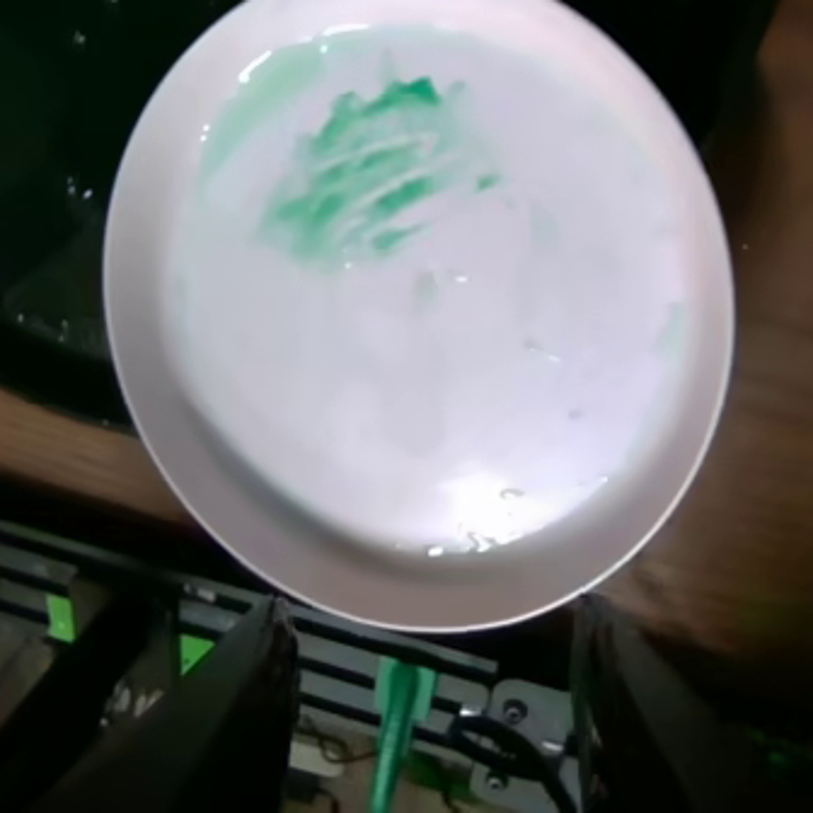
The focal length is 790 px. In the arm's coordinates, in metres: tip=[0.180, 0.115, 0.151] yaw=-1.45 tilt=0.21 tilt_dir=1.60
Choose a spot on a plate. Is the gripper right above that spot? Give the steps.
Plate: at (419, 296)
Spot straight below the gripper: (529, 305)
Offset right in the image ≈ -0.033 m
Offset up in the image ≈ -0.002 m
Image right, in the arm's axes = (cos(yaw), sin(yaw)) = (cos(-1.45), sin(-1.45)) = (0.121, -0.993)
Image up, in the arm's axes = (-sin(yaw), cos(yaw)) = (0.993, 0.121)
Move = offset right · image right + offset up · image up = -0.033 · (0.121, -0.993) + (-0.002) · (0.993, 0.121) = (-0.006, 0.033) m
Target = tip + move = (0.180, 0.115) + (-0.006, 0.033) = (0.174, 0.148) m
Distance to move = √((-0.006)² + 0.033²) = 0.034 m
Lined up (within 0.02 m)? 0.034 ≥ 0.02, so no
